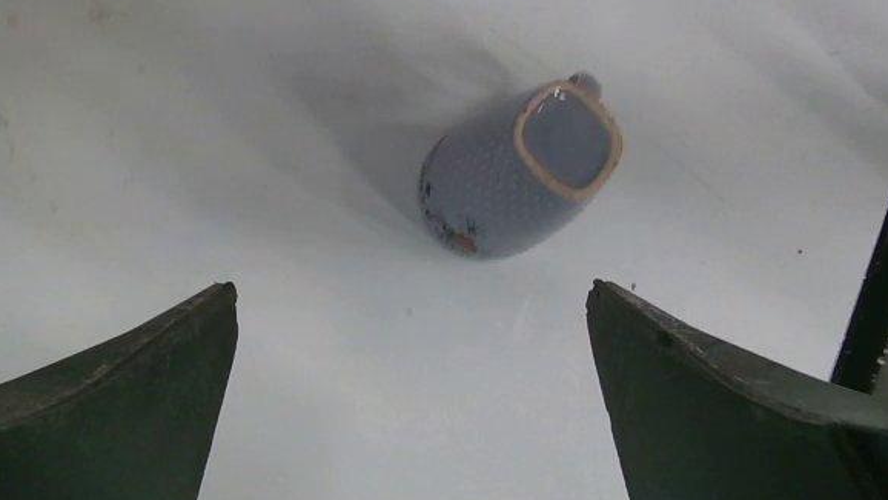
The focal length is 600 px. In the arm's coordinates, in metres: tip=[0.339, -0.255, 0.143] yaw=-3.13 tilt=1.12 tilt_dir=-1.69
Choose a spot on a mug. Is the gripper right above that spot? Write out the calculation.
Mug: pixel (523, 166)
Going straight down, the gripper lands at: (342, 328)
Offset right in the picture ~ 0.054 m
Offset up in the picture ~ 0.053 m
Picture right, in the arm's axes = (cos(yaw), sin(yaw)) = (cos(-3.13), sin(-3.13)) = (-1.000, -0.012)
Picture up, in the arm's axes = (-sin(yaw), cos(yaw)) = (0.012, -1.000)
Move = offset right * picture right + offset up * picture up = 0.054 * (-1.000, -0.012) + 0.053 * (0.012, -1.000) = (-0.053, -0.054) m
Goal = tip + move = (0.339, -0.255) + (-0.053, -0.054) = (0.286, -0.309) m
Length of the move = sqrt((-0.053)**2 + (-0.054)**2) = 0.076 m
Lined up (within 0.02 m)? 0.076 >= 0.02, so no
